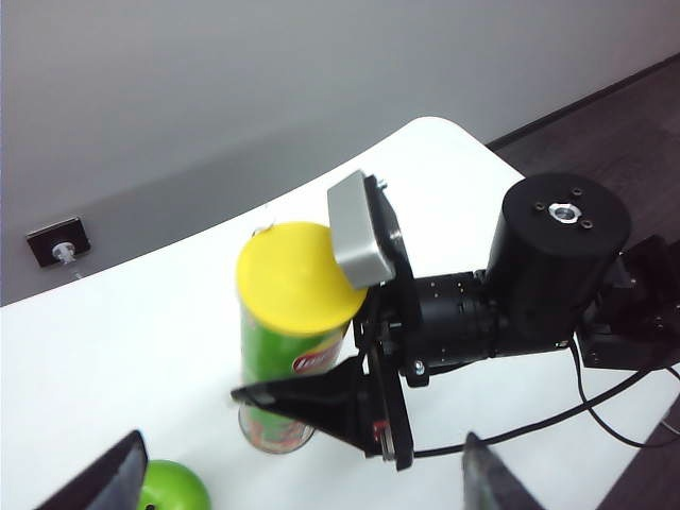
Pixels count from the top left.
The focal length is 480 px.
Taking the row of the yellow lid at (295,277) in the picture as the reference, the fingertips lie below it.
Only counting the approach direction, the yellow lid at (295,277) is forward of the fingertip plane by 5.7 inches.
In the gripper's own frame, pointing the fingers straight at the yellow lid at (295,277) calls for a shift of 0.8 inches to the left and 1.9 inches down.
